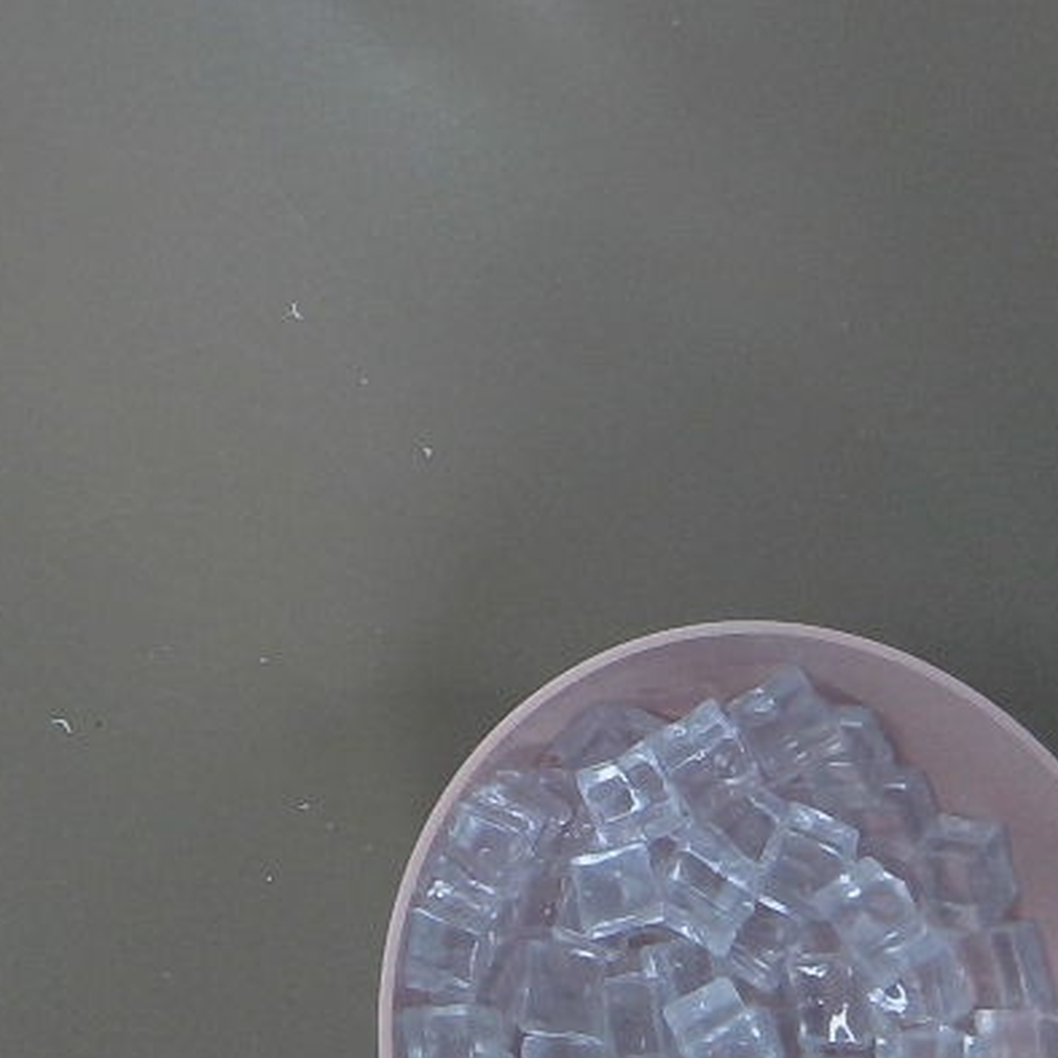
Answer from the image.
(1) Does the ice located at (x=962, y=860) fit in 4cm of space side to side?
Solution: Yes
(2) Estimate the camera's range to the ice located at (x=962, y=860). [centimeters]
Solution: 35.8cm
